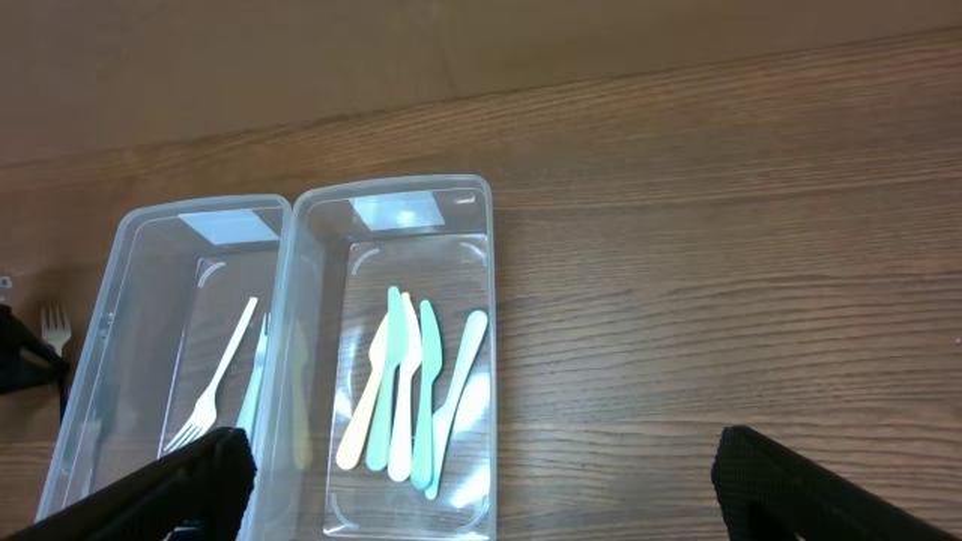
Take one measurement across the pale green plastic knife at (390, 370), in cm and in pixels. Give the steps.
Actual size: about 16.8 cm
Opposite edges: (376, 471), (401, 294)
Size in the image = sqrt((401 - 376)^2 + (471 - 294)^2) = 179 px
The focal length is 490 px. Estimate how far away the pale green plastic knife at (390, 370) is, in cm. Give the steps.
Depth = focal length * actual size / size in the image = 490 * 16.8 / 179 = 46.0 cm
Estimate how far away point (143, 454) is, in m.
0.49
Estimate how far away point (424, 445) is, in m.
0.44
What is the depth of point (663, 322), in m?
0.46
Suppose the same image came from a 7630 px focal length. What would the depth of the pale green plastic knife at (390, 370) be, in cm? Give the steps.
Depth = focal length * actual size / size in the image = 7630 * 16.8 / 179 = 716.1 cm
